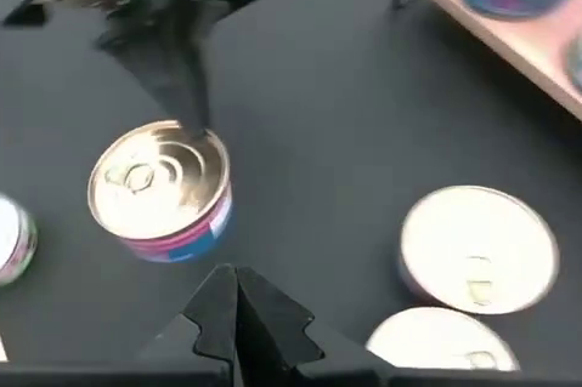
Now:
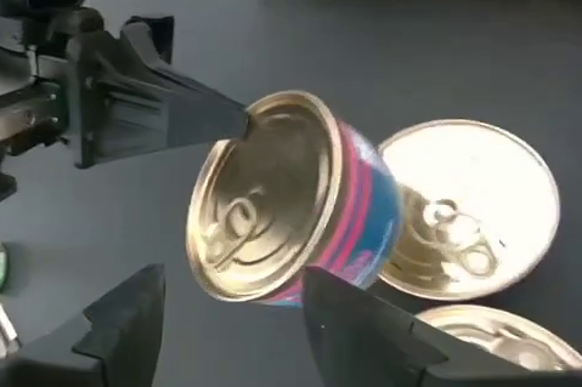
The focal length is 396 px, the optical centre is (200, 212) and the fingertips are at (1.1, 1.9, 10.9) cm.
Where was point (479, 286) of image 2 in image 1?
[476, 308]
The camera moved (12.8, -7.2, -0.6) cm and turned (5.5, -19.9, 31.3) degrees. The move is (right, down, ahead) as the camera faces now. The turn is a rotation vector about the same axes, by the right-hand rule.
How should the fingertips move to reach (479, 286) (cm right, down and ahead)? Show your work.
Same point in image 1: (476, 308)
Lens distortion: small
Without the rotation = (476, 308) rotated by (-5.5, 19.9, -31.3) degrees = (791, 119)
Parallax in x = 791 - 479 = 312 px
Pixels from centre = 791 - 200 = 591 px
Depth = (focal length × move right - pixels from centre × move ahead) / parallax = (396 × 12.8 - 591 × (-0.6)) / 312 = (5068.8 - (-354.6)) / 312 = 5423.4 / 312 = 17.4 cm
Right of the camera = (x - centre x) × depth / focal length = (479 - 200) × 17.4 / 396 = 12.3 cm
Down from the camera = (y - centre y) × depth / focal length = (286 - 212) × 17.4 / 396 = 3.3 cm
Offset = (right, down, depth) - fingertips = (12.3, 3.3, 17.4) - (1.1, 1.9, 10.9) = (11.2, 1.4, 6.5) cm
Between the fingers? no
